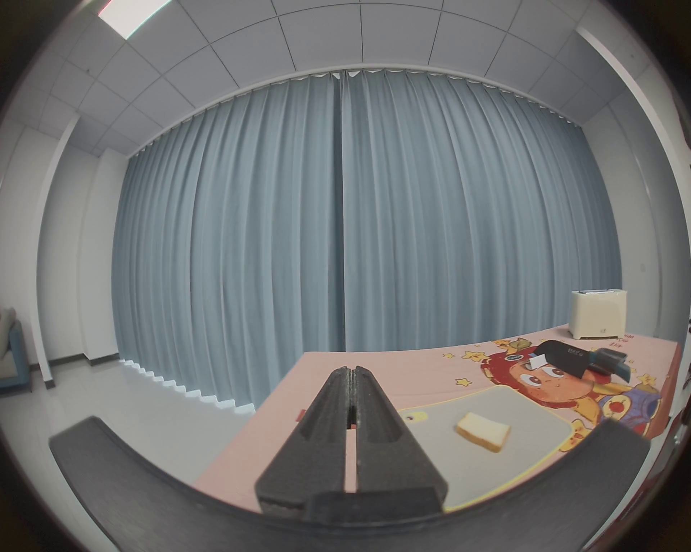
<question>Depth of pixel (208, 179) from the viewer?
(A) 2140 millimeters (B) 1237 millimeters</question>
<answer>B</answer>
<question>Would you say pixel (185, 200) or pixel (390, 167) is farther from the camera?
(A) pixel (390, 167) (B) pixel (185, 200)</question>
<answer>B</answer>
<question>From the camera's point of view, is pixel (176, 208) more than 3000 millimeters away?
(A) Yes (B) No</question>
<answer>B</answer>
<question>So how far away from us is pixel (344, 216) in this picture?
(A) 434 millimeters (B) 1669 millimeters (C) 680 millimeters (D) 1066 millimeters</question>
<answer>D</answer>
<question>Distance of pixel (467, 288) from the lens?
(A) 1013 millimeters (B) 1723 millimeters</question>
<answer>A</answer>
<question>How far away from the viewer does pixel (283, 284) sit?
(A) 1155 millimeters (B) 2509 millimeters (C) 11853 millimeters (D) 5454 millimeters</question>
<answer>A</answer>
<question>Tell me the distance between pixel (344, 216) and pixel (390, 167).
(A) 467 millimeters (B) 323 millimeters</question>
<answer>A</answer>
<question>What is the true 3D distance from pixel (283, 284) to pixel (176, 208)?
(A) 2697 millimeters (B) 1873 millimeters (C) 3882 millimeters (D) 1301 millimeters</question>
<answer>D</answer>
